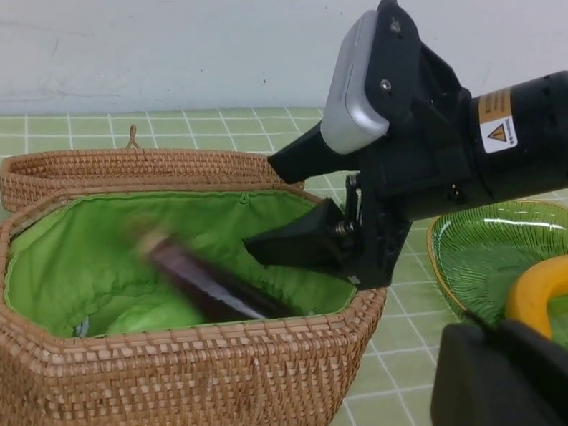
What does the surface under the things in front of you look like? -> Pale green with white grid lines
i need the depth for the dark-purple eggplant seen at (201, 283) -> Along the camera's viewing axis, the dark-purple eggplant seen at (201, 283) is 50.2 cm out.
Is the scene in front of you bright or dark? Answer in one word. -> Bright
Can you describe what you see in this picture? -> A black and white gripper is beside a green-lined wicker basket holding a dark purple elongated object, with a curved yellow object on a green dish to the right.
Determine whether the basket seen at (167, 391) is positioned farther from the camera than the banana seen at (554, 283). -> No.
The point seen at (151, 316) — depth? -> Relative to the camera, the point seen at (151, 316) sits at a depth of 48.5 cm.
